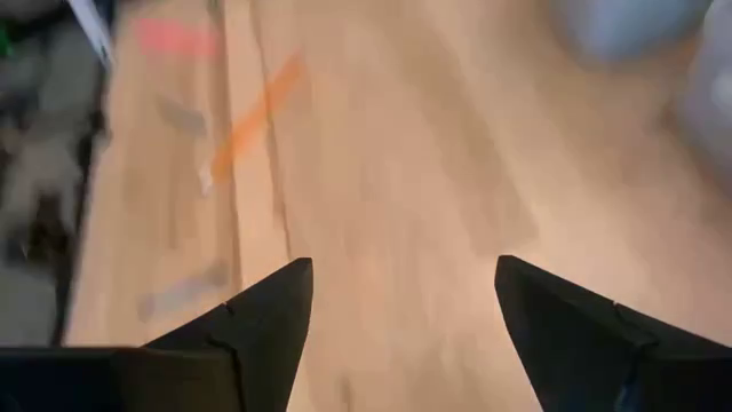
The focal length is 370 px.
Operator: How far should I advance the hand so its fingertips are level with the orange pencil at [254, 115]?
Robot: 12.0 in
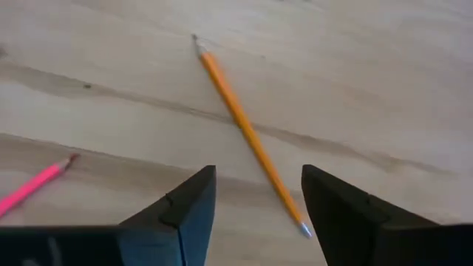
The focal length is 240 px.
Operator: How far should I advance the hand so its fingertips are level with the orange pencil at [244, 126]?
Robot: 3.1 in
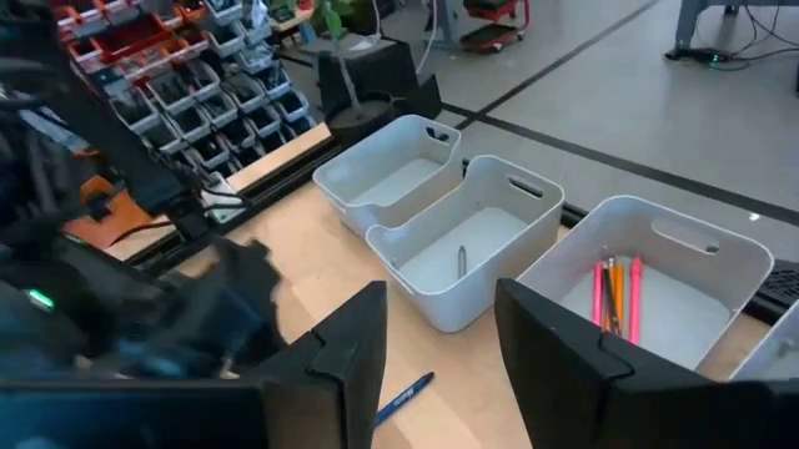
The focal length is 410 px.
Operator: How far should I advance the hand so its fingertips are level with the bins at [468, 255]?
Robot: 14.3 in
